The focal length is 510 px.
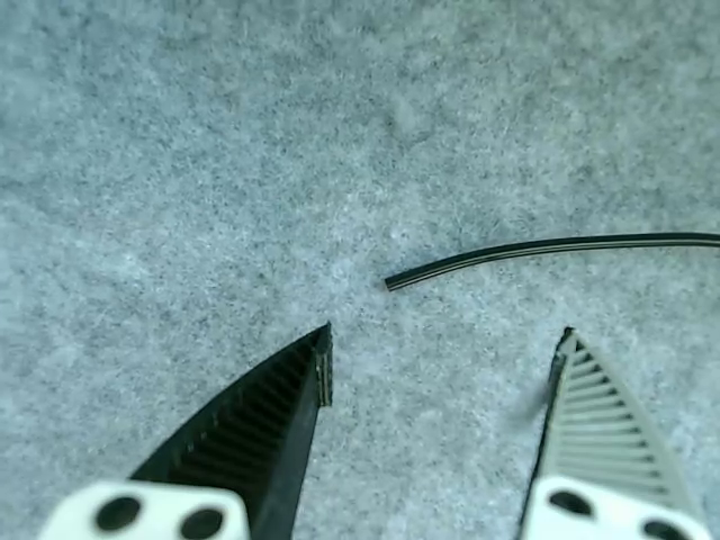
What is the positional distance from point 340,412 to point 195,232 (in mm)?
68

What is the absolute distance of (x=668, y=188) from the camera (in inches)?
5.79

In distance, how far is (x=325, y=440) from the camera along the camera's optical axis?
0.513 feet

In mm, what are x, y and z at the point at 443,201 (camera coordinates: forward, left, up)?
(142, -24, 19)

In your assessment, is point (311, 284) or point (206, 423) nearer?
point (206, 423)

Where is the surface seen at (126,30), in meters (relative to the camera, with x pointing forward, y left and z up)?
(0.125, 0.057, 0.059)

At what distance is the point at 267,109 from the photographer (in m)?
0.13

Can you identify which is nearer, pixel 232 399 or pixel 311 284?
pixel 232 399

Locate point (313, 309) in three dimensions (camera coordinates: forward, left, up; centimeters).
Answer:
(14.6, 1.3, -1.1)

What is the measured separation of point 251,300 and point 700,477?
0.530 ft

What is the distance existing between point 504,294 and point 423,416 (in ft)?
0.15

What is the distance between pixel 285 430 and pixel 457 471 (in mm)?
89

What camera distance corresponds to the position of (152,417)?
0.15m

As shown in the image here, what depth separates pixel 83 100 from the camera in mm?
128

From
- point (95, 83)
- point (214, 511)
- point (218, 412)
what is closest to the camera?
point (214, 511)

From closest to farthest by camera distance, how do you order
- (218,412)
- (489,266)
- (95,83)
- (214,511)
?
(214,511) < (218,412) < (95,83) < (489,266)

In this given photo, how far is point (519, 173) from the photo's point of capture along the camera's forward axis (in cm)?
14.2

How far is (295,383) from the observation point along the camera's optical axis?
0.11 metres

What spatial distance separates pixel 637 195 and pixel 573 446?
0.09 meters

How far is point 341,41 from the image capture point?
0.426 ft

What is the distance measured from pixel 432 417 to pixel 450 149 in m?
0.08

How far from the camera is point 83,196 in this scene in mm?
134
